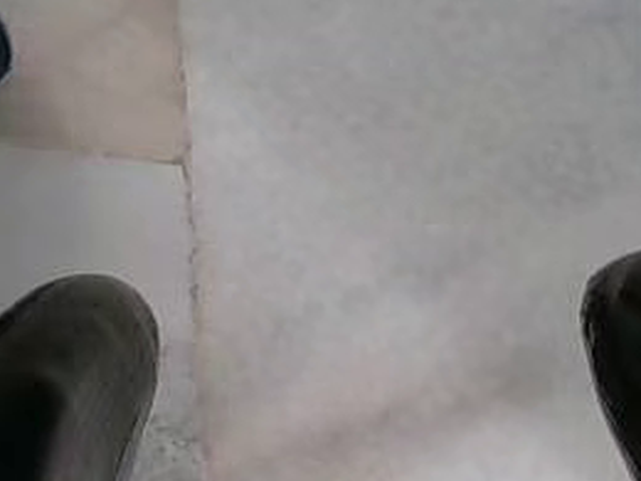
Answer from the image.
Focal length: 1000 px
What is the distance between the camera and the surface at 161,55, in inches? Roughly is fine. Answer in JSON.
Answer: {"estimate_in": 24}
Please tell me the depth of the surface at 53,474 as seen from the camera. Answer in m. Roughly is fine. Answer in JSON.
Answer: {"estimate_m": 0.07}
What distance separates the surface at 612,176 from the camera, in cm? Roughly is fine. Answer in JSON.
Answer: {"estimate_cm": 67}
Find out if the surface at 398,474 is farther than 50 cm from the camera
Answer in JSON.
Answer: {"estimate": true}
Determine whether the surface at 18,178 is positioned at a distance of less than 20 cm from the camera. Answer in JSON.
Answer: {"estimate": false}
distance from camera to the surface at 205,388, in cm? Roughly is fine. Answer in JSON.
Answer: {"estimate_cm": 62}
